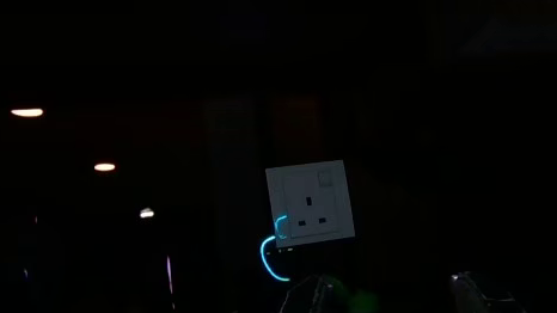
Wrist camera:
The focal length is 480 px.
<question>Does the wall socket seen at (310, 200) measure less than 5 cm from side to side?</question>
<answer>no</answer>
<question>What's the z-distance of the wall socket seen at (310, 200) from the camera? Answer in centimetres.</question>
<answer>51.4 cm</answer>
